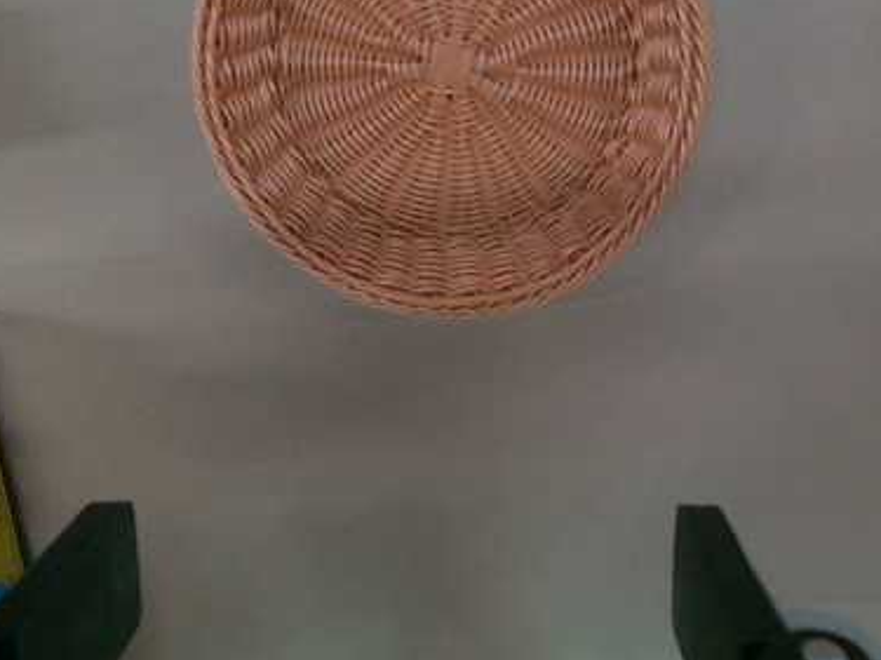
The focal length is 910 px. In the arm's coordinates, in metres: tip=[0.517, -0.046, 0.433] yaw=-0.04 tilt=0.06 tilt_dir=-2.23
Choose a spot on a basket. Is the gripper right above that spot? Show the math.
Basket: pixel (452, 38)
Where the gripper would land: (481, 164)
Error right in the picture ~ -0.016 m
Error up in the picture ~ 0.078 m
Picture right, in the arm's axes = (cos(yaw), sin(yaw)) = (cos(-0.04), sin(-0.04)) = (0.999, -0.040)
Picture up, in the arm's axes = (-sin(yaw), cos(yaw)) = (0.040, 0.999)
Move = error right * picture right + error up * picture up = -0.016 * (0.999, -0.040) + 0.078 * (0.040, 0.999) = (-0.013, 0.079) m
Goal = tip + move = (0.517, -0.046) + (-0.013, 0.079) = (0.504, 0.033) m
Distance to move = sqrt((-0.013)**2 + 0.079**2) = 0.080 m
Lined up (within 0.02 m)? 0.080 >= 0.02, so no
